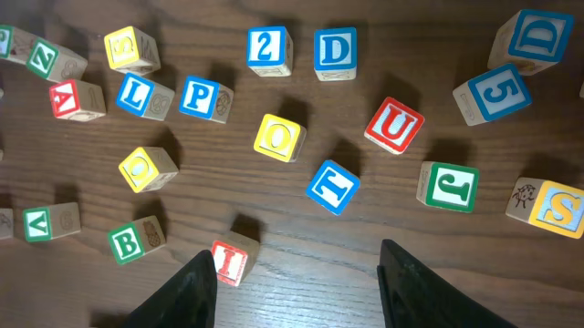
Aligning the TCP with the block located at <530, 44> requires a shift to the right.
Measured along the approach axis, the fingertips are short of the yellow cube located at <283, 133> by 139 millimeters.
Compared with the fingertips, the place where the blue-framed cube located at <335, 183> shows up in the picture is higher.
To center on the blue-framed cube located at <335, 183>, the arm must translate right.
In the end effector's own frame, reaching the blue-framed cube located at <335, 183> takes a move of 33 millimeters right, 31 millimeters down and 116 millimeters forward.
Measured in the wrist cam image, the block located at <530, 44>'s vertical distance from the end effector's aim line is 62 millimeters up.
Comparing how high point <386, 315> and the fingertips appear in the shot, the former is lower.
